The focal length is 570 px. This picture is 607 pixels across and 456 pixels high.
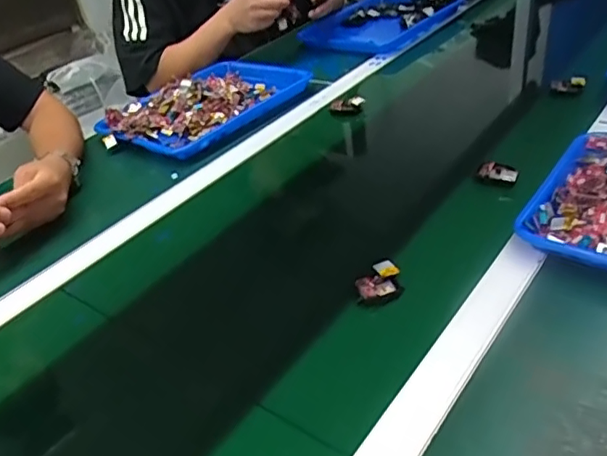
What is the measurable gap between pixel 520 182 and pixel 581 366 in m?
0.27

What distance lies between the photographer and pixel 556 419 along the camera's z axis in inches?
16.76

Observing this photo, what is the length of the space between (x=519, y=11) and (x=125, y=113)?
45.08 inches

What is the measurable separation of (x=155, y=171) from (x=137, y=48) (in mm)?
445

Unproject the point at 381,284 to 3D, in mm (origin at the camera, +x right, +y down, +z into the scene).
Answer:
(76, 55, 562)

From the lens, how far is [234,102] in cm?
97.6

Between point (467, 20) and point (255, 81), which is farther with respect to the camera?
point (467, 20)

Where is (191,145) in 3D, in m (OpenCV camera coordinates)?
(-0.167, -0.123, 0.854)

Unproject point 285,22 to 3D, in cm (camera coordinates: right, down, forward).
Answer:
(-3.5, -39.7, 110.7)

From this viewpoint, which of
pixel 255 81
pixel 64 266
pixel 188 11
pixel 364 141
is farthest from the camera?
pixel 364 141

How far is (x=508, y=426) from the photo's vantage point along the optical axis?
1.376 ft

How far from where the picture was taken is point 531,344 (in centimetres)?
48.8

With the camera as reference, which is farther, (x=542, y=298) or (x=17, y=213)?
(x=17, y=213)

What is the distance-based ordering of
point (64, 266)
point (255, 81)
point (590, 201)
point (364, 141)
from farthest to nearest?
1. point (364, 141)
2. point (255, 81)
3. point (64, 266)
4. point (590, 201)

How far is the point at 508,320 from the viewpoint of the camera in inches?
20.20

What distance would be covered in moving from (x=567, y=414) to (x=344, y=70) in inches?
33.84

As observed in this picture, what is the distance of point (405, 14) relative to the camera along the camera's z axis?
1.24 m

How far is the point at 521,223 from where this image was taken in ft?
1.86

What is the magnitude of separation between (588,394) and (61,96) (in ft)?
7.08

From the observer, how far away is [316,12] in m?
1.11

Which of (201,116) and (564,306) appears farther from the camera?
(201,116)

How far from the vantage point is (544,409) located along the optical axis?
43.3 centimetres

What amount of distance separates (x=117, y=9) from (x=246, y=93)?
0.38 m
